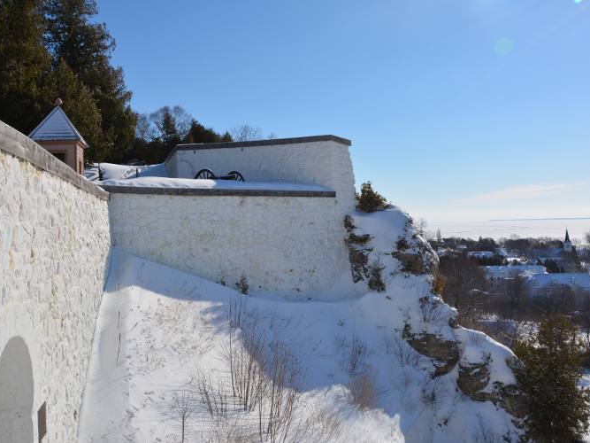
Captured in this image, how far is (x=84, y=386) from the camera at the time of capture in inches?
209

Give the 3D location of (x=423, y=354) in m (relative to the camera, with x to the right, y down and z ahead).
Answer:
(3.46, 3.60, 10.91)

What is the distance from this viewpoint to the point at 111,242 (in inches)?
348

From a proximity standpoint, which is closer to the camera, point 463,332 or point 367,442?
point 367,442

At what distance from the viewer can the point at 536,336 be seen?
1283cm

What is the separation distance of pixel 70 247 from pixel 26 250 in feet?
5.63

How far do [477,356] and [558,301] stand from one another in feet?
122

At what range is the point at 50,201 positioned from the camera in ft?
14.3

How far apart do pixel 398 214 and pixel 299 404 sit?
755 centimetres

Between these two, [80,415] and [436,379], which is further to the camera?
[436,379]

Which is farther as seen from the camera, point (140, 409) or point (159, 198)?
point (159, 198)

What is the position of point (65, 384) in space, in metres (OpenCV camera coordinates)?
(-2.66, 1.89, 4.48)

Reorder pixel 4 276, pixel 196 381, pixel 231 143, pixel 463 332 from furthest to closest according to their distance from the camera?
pixel 231 143 → pixel 463 332 → pixel 196 381 → pixel 4 276

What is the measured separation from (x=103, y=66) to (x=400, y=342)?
653 inches

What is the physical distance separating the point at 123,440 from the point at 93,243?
3377 millimetres

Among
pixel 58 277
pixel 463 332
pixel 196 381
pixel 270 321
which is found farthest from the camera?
pixel 463 332

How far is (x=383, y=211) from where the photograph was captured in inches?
517

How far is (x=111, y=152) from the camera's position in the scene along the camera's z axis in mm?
16972

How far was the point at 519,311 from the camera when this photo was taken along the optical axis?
3954 cm

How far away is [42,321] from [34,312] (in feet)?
0.92

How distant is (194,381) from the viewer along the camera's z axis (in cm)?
619

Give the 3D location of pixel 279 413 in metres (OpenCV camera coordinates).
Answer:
(-0.25, 3.05, 6.33)

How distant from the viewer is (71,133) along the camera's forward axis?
26.5ft
